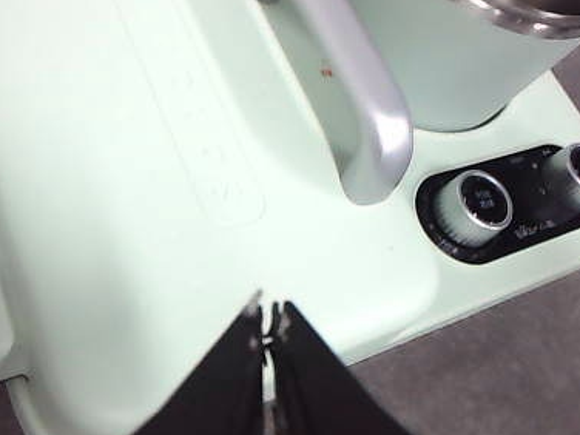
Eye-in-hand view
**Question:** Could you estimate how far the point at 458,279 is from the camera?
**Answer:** 13.4 inches

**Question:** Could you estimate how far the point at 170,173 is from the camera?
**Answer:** 10.5 inches

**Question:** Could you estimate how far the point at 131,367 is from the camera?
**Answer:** 9.1 inches

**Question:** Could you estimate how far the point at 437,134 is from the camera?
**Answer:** 14.9 inches

